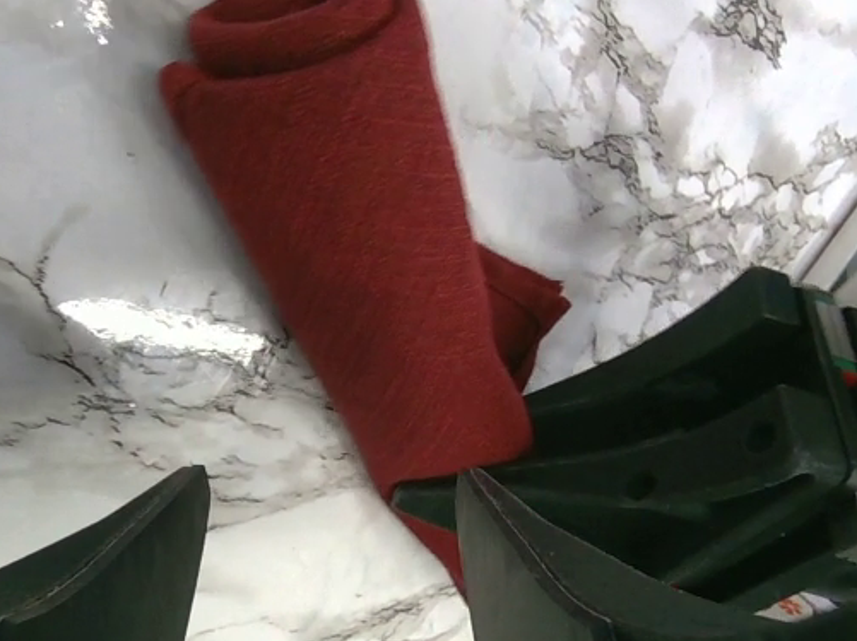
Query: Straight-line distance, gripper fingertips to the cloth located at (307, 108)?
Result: 3.1 in.
